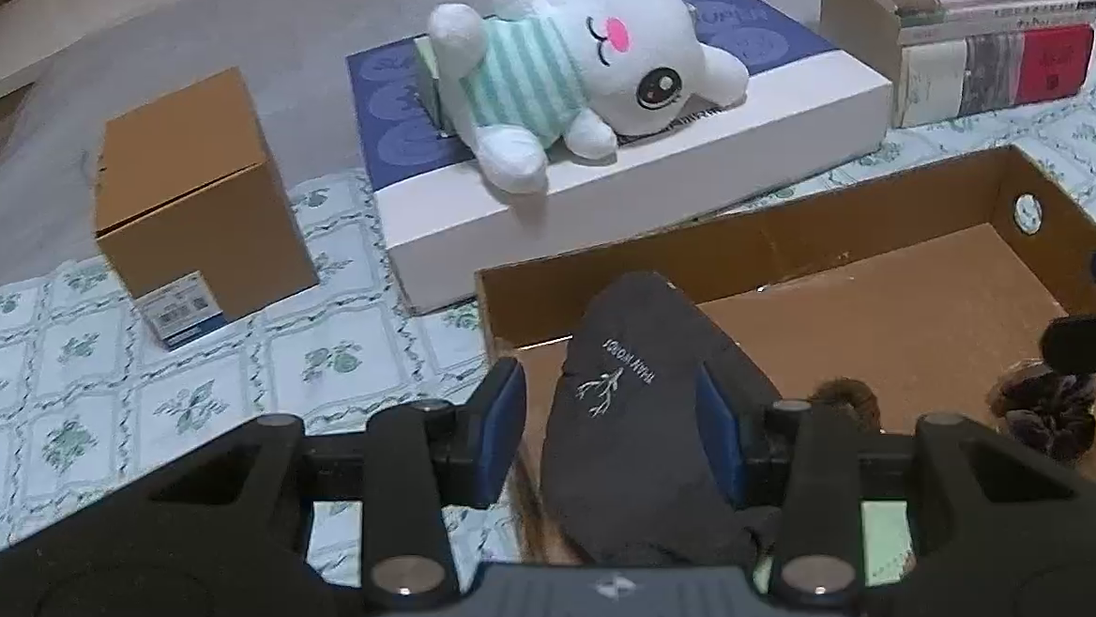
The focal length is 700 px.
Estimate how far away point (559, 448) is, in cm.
29.8
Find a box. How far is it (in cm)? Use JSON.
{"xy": [197, 230], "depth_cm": 36.9}
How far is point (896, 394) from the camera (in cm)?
34.0
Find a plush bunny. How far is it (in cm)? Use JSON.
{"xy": [593, 56], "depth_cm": 39.2}
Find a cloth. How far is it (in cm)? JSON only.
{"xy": [525, 82], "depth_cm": 38.8}
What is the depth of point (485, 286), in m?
0.349
